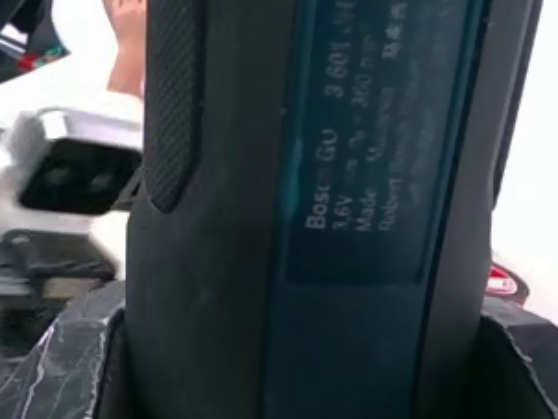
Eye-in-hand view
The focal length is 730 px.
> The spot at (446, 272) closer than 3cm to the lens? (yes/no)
no
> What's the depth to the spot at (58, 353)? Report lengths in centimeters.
7.1cm
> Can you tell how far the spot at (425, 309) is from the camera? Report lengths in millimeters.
67mm
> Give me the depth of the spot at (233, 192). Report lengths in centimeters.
6.2cm
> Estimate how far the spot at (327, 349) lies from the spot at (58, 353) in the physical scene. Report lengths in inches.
1.1in
